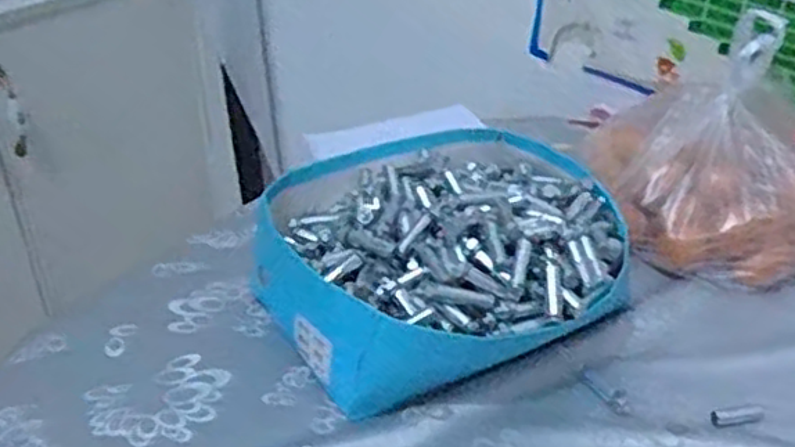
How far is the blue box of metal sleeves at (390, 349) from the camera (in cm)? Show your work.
Opposite edges: (272, 321), (602, 186)
Physical span ≈ 29.9 cm
Apparent span = √((602 - 272)² + (321 - 186)²) = 357 px
Focal length ≈ 860 px
Distance from the camera = focal length × physical span / apparent span = 860 × 29.9 / 357 = 72.0 cm
